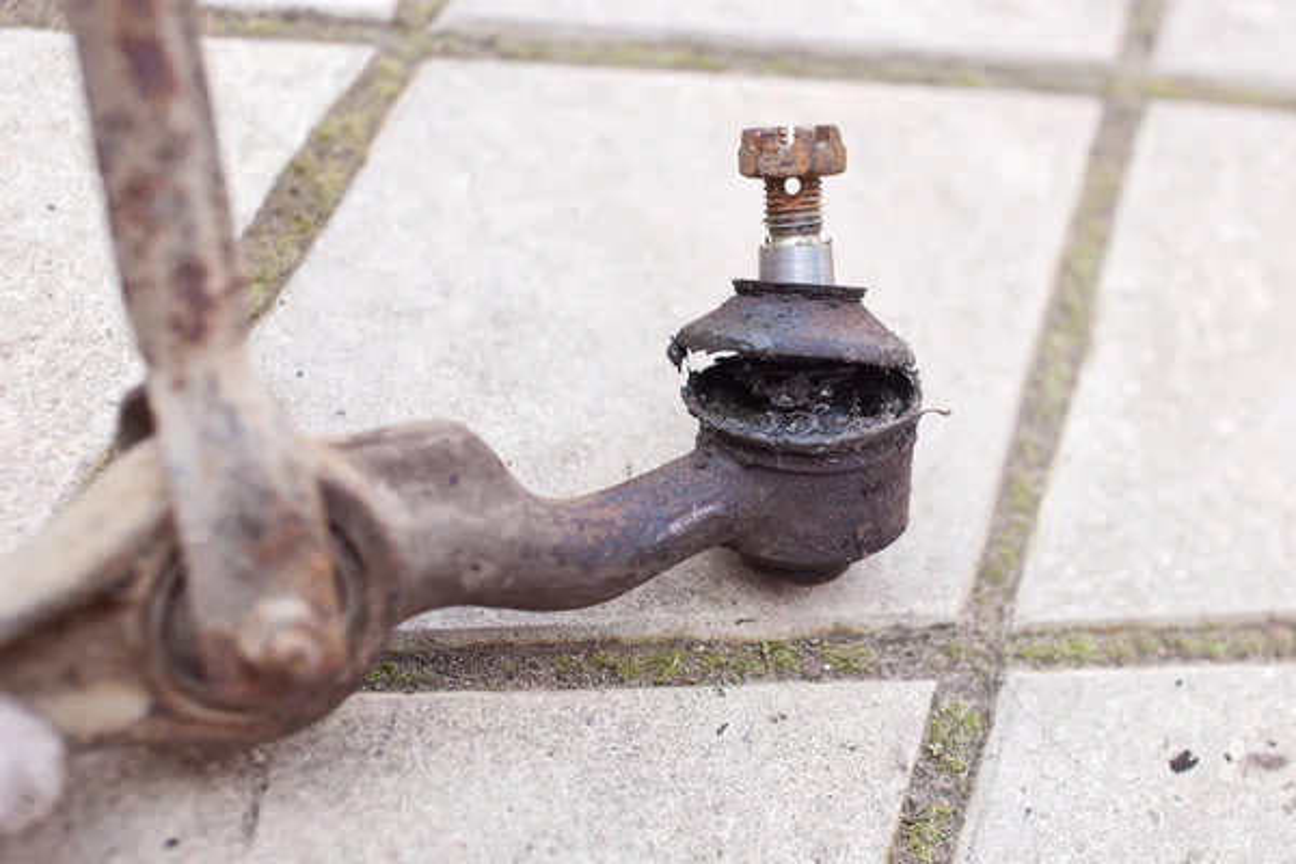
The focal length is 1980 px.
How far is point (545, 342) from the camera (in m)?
0.450
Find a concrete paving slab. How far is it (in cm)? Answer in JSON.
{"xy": [644, 243], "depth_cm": 47.4}
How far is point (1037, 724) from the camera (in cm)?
41.0
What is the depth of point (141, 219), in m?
0.309
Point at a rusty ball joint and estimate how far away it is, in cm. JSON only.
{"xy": [804, 381], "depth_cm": 39.8}
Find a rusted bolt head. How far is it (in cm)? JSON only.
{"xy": [791, 152], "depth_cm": 39.9}
